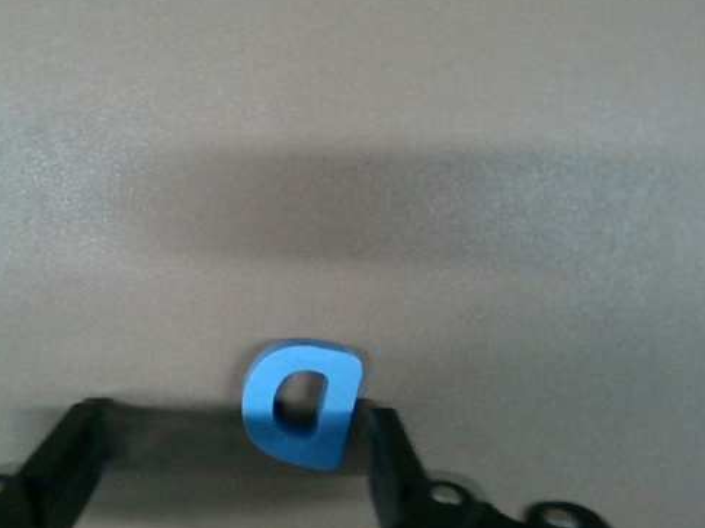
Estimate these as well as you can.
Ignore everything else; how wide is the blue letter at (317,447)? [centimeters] 2.9 centimeters
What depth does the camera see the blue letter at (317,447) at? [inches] 5.8 inches
